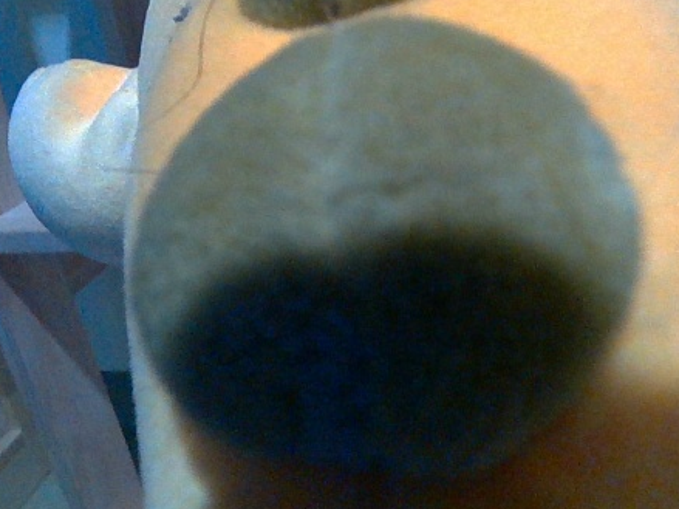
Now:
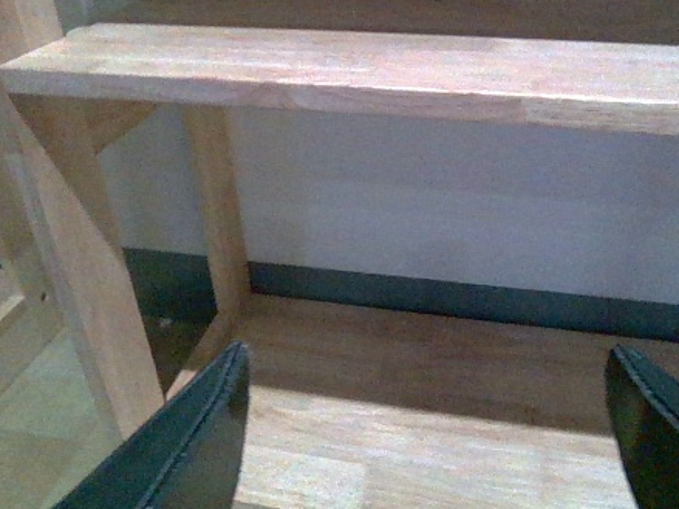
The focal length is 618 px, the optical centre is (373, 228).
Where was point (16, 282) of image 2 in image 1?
[12, 417]
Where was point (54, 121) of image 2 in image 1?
[30, 272]
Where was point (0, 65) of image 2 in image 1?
out of view
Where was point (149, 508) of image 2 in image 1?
on the gripper
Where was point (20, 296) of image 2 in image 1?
[17, 430]
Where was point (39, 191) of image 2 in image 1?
[17, 339]
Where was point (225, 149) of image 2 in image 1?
hidden
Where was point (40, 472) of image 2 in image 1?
out of view
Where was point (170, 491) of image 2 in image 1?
on the gripper
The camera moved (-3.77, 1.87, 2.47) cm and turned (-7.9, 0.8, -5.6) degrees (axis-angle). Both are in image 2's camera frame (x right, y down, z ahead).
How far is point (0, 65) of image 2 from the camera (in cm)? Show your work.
Same point in image 1: out of view, so can't triangulate
Depth by eye ≈ 35.9 cm
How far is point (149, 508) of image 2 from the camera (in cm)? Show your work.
Same point in image 1: it moves with the camera, so can't triangulate
Depth by eye ≈ 6.7 cm
